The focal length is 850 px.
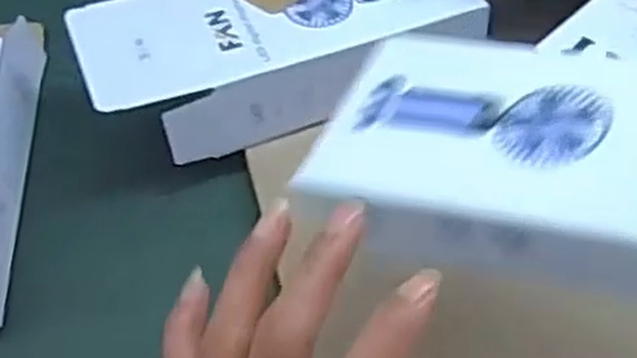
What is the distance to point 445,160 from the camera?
1.161ft

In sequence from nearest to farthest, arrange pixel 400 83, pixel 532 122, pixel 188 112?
pixel 532 122 < pixel 400 83 < pixel 188 112

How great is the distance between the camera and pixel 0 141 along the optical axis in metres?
0.521

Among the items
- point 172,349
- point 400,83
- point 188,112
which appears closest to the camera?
point 172,349

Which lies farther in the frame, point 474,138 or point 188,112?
point 188,112

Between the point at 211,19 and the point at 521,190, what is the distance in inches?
11.02

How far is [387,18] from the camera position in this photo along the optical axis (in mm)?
544

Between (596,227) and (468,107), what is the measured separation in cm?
8.6

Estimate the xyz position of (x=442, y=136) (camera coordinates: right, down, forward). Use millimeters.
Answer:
(53, -18, 361)

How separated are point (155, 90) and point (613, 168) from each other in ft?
0.937

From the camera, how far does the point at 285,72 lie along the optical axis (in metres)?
0.523

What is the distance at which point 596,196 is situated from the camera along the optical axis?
31.2 centimetres

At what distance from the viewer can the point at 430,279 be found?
264mm

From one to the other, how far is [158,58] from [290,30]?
0.273 feet

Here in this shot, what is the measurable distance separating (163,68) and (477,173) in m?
0.244

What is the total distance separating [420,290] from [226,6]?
0.341 meters

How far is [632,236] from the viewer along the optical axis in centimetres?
29.8

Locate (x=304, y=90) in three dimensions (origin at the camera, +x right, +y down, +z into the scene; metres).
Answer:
(-0.008, -0.056, 0.532)

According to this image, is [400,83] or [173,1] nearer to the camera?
[400,83]

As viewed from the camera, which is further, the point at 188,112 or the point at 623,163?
the point at 188,112

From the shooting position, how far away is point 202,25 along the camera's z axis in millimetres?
541

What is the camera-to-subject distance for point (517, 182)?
33.4cm

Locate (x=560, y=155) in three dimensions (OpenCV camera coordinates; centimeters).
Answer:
(9.6, -0.9, 33.1)
